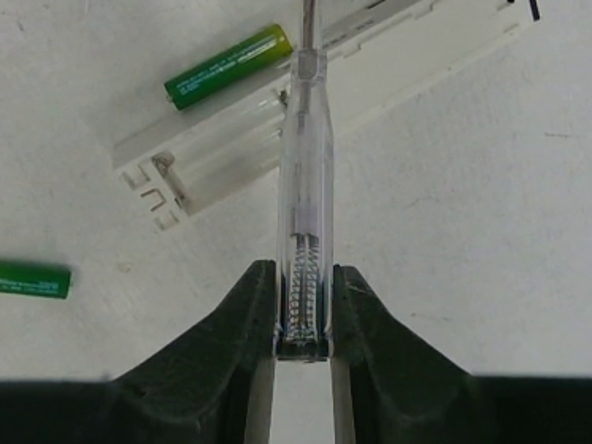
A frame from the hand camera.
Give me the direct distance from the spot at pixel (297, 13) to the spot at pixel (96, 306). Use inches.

~5.1 in

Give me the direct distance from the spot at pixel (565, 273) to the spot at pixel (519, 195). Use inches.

~2.3 in

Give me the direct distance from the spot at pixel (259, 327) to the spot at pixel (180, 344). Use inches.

~0.5 in

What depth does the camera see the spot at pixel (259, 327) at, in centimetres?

~10.1 cm

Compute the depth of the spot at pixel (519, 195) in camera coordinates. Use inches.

~10.7 in

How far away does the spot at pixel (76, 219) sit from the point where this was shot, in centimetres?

~22.0 cm

